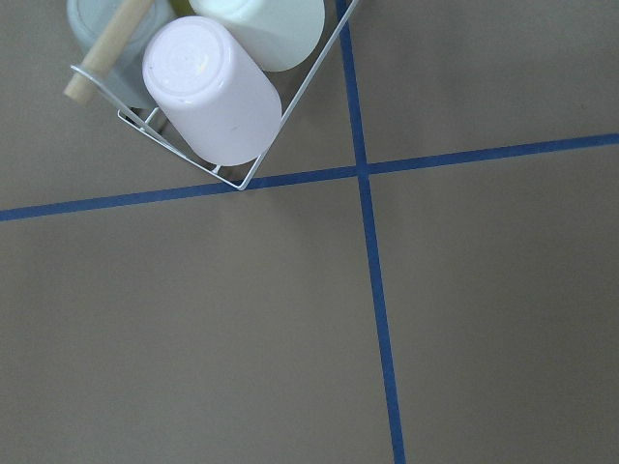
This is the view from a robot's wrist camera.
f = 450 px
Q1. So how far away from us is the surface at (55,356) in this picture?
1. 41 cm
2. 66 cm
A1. 1. 41 cm

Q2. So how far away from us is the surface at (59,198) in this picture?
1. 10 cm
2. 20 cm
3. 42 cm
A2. 3. 42 cm

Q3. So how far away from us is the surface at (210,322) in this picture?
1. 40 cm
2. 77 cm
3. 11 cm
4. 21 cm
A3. 1. 40 cm

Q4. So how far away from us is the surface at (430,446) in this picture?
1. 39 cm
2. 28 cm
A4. 1. 39 cm

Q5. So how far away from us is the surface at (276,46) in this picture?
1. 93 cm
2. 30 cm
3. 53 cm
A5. 2. 30 cm

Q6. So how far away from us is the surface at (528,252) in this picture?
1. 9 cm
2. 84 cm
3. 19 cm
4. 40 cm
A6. 4. 40 cm

